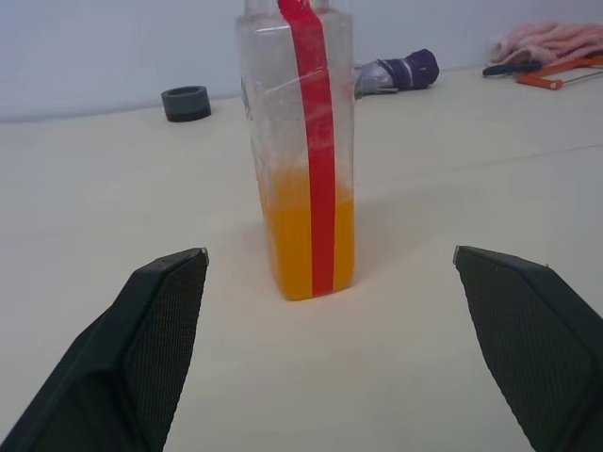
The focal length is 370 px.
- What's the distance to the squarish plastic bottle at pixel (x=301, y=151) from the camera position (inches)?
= 6.6
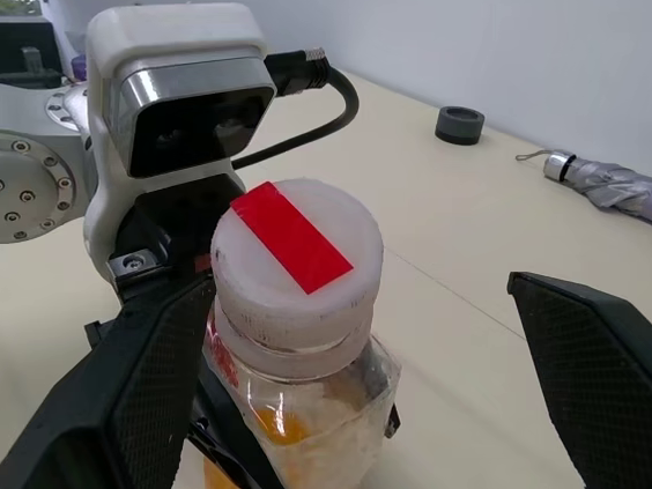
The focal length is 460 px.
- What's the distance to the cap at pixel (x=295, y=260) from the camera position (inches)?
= 4.0
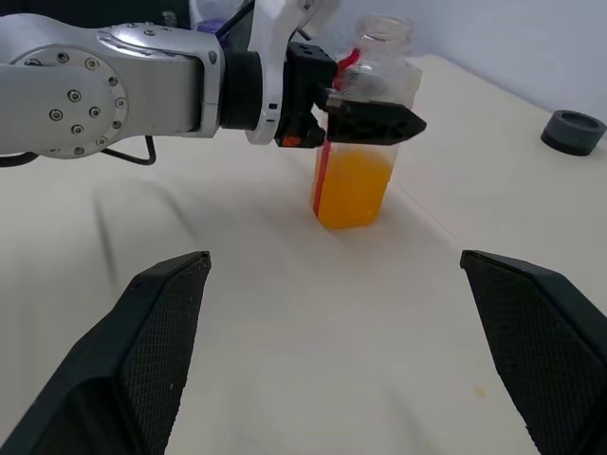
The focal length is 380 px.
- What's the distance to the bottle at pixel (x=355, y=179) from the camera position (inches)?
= 11.7
